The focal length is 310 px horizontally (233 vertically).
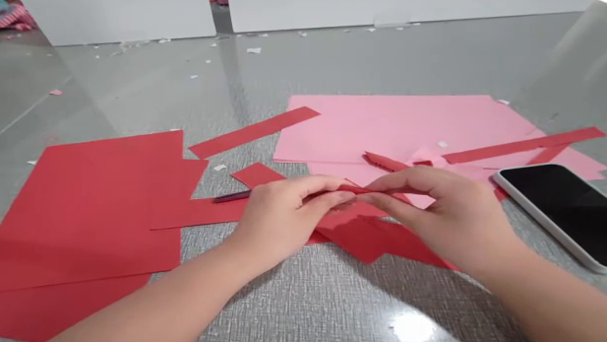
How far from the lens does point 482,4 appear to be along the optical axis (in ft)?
2.764

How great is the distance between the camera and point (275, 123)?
48.0cm

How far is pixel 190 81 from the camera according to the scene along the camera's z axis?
24.08 inches

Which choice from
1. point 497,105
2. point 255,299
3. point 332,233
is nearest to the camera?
point 255,299

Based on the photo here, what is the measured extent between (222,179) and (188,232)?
0.103 meters

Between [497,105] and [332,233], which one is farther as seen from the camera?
[497,105]

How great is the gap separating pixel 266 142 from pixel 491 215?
0.299 meters

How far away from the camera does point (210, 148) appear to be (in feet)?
1.401

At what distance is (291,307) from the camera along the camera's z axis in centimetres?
23.8

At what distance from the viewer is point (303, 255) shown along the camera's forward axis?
0.284 m

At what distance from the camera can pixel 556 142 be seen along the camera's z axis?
443 millimetres

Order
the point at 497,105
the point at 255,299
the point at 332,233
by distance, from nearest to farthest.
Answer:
the point at 255,299 → the point at 332,233 → the point at 497,105

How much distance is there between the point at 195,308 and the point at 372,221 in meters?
0.200

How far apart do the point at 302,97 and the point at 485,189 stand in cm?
40.3

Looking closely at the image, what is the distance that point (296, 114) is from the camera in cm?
50.0

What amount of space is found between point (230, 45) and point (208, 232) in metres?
0.668

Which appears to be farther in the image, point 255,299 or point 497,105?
point 497,105

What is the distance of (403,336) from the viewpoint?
225 mm

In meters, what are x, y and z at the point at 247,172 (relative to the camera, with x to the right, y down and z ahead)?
(-0.072, 0.003, 0.381)

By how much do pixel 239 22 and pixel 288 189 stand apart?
2.580 feet

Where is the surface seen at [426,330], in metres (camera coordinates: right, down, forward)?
(0.093, 0.161, 0.231)

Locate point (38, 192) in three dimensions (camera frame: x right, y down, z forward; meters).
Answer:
(-0.331, 0.033, 0.338)
